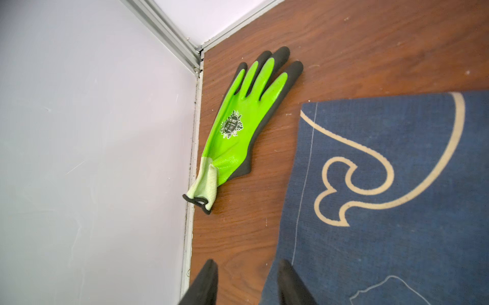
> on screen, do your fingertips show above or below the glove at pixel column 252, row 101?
In the picture, the fingertips are below the glove at pixel column 252, row 101.
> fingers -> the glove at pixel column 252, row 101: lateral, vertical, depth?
About 1.1 centimeters right, 4.8 centimeters up and 18.2 centimeters forward.
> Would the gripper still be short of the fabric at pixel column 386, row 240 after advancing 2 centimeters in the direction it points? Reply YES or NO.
YES
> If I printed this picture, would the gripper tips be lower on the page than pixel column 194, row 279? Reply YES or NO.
NO.
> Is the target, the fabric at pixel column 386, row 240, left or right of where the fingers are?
Easy: right.
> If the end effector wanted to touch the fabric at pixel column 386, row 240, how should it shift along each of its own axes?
The fingertips will meet the fabric at pixel column 386, row 240 after a gripper-frame move of 12.0 centimeters right, 3.5 centimeters down and 3.7 centimeters forward.
